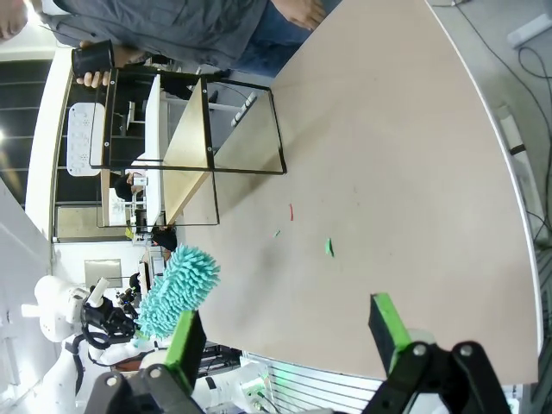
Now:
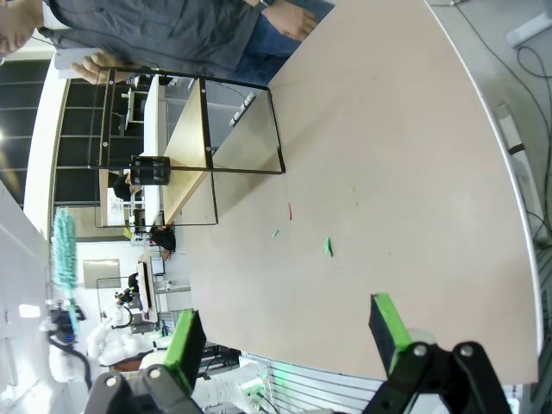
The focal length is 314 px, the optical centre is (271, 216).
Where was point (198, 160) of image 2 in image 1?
[200, 160]
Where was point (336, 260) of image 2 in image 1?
[337, 260]
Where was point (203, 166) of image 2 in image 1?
[205, 166]
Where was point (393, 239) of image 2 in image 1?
[394, 239]
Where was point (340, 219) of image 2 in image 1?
[341, 219]
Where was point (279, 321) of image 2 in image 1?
[280, 321]
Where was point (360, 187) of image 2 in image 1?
[361, 188]
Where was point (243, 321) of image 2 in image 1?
[244, 321]
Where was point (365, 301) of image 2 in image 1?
[365, 301]
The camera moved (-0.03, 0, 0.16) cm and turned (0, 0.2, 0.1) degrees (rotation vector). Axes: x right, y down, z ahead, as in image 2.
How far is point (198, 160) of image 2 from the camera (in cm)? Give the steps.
Same point in image 1: (200, 160)
Lens distortion: small
With the camera's turn undone = (200, 160) rotated by (0, -0.2, -0.1) degrees = (199, 160)
Disparity in x = 199 - 198 = 1 px, too small to triangulate
Depth by eye ≈ 51.6 cm
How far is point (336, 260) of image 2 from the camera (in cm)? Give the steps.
Same point in image 1: (337, 260)
Lens distortion: small
With the camera's turn undone = (337, 260) rotated by (0, -0.2, -0.1) degrees = (336, 260)
Disparity in x = 336 - 336 = 0 px, too small to triangulate
Depth by eye ≈ 48.8 cm
